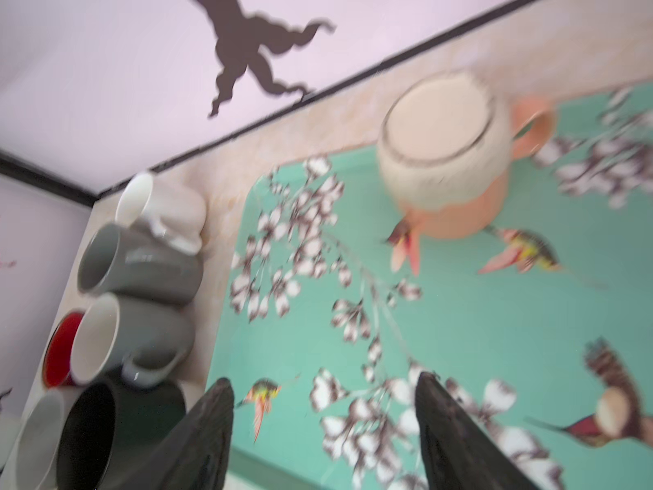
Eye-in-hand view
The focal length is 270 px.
### Of left or right, which half of the picture lacks the mug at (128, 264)?
Right.

### Would the mug survive a crop that discards everything to the left of the gripper?
No.

### If I pad the canvas so the handle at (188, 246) ends up centred, which side needs the extra padding, right or left?
Left.

### Suppose the planner flips the frame vertically. Which side, left or right, holds the tray at (618, 192)?
Right.

